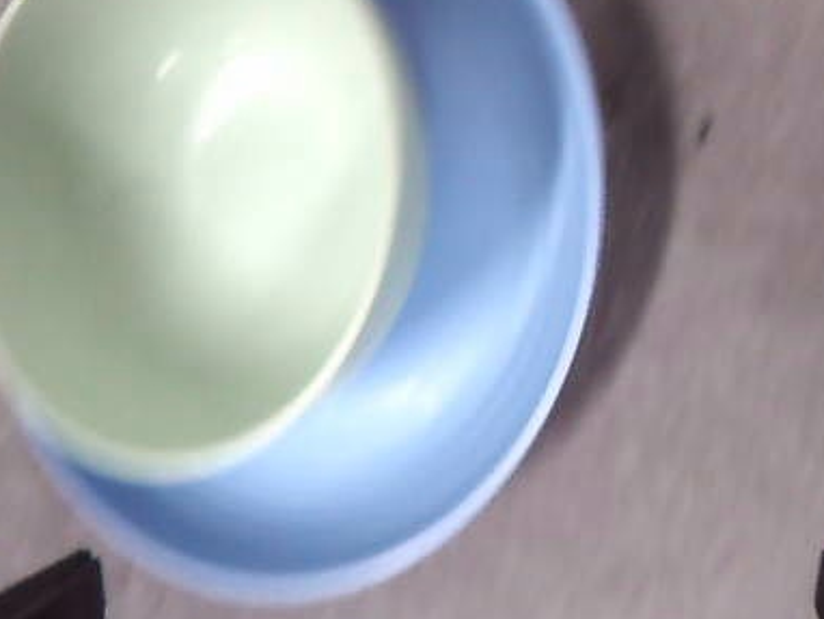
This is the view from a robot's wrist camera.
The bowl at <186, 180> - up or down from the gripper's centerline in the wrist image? up
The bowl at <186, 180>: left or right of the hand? left
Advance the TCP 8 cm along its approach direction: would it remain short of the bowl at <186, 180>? yes
